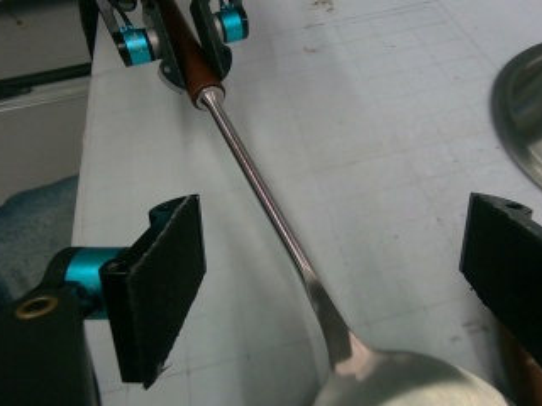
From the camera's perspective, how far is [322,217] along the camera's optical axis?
172 millimetres

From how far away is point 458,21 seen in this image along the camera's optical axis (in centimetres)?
24.0

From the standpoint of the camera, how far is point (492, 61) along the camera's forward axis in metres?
0.214

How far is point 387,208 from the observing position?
17.0 centimetres

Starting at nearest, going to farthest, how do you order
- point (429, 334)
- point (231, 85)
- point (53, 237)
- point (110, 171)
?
point (429, 334)
point (110, 171)
point (231, 85)
point (53, 237)

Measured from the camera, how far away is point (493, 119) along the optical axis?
190 mm

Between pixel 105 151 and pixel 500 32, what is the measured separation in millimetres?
257

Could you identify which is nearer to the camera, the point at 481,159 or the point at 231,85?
the point at 481,159

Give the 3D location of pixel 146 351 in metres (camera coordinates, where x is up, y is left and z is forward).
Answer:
(-0.027, 0.023, 0.069)

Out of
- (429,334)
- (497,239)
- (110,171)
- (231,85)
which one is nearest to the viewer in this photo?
(497,239)

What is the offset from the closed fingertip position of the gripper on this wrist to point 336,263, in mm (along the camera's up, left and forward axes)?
(-20, -12, 47)

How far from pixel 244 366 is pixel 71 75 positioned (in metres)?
1.439

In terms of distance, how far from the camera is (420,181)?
17.5 cm

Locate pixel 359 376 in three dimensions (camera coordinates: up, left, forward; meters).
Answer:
(-0.063, -0.032, 0.131)

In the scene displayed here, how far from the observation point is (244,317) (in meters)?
0.152

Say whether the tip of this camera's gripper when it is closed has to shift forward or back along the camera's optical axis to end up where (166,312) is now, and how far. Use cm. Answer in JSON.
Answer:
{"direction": "back", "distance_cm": 3.4}

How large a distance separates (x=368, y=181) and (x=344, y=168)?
1.4cm

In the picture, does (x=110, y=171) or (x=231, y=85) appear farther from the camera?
(x=231, y=85)

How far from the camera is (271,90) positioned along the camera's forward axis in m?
0.224

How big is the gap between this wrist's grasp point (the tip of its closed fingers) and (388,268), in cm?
5.9

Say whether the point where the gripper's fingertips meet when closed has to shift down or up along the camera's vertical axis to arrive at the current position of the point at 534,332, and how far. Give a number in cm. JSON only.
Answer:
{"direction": "down", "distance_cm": 2.1}

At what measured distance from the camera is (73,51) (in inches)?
55.70

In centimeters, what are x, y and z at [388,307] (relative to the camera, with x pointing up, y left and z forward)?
(-4.2, -4.8, 14.5)

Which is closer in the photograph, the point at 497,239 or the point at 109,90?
the point at 497,239

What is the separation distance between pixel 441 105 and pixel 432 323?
0.123 m

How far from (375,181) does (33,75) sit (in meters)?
1.495

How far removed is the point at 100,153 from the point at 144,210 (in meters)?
0.053
